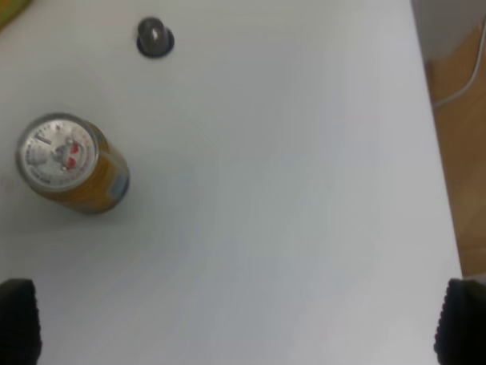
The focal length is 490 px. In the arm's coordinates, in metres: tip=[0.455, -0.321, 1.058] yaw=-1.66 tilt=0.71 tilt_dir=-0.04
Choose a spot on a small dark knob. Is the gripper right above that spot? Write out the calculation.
Small dark knob: pixel (154, 37)
Going straight down, the gripper lands at: (234, 340)
Gap right in the picture ≈ -0.073 m
Gap up in the picture ≈ 0.264 m
Picture right, in the arm's axes = (cos(yaw), sin(yaw)) = (cos(-1.66), sin(-1.66)) = (-0.089, -0.996)
Picture up, in the arm's axes = (-sin(yaw), cos(yaw)) = (0.996, -0.089)
Move = gap right × picture right + gap up × picture up = -0.073 × (-0.089, -0.996) + 0.264 × (0.996, -0.089) = (0.269, 0.049) m
New position = tip + move = (0.455, -0.321) + (0.269, 0.049) = (0.724, -0.272) m
Distance to move = √(0.269² + 0.049²) = 0.273 m
Lined up (within 0.02 m)? 0.273 ≥ 0.02, so no
